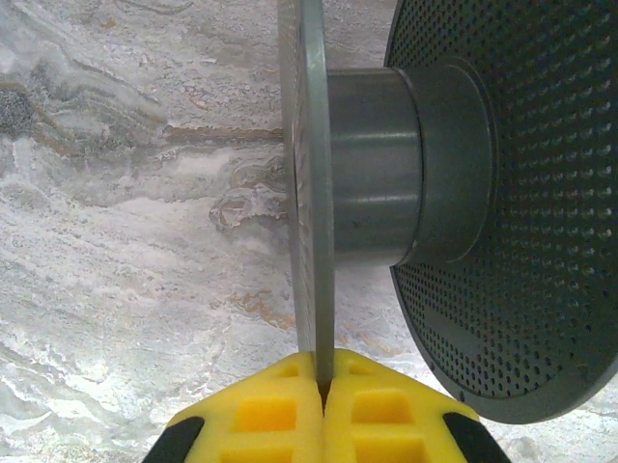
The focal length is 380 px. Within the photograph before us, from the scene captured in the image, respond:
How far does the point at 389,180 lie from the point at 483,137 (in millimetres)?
33

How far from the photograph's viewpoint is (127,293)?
247 mm

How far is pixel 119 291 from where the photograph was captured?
246mm

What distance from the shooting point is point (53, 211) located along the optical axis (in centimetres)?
24.0

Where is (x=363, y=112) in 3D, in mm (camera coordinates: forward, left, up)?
(120, -16, 38)

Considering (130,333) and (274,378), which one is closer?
(274,378)

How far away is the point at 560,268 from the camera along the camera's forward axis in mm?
94

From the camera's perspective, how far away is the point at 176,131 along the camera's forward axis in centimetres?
24.8

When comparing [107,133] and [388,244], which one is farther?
[107,133]

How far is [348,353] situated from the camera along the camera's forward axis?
0.09 m

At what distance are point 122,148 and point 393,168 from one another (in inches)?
7.80

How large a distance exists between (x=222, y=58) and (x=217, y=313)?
6.69 inches

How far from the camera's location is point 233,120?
252 millimetres

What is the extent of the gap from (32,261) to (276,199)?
6.34 inches

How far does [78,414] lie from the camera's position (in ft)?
0.80

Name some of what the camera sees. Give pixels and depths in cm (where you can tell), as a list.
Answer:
- thin solid flange (307, 193)
- perforated flange (526, 193): 10.5 cm

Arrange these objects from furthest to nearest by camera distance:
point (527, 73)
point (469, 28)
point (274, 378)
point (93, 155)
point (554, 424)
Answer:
point (554, 424) > point (93, 155) > point (469, 28) > point (527, 73) > point (274, 378)

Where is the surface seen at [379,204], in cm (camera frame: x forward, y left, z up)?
(12.1, -2.1, 0.9)
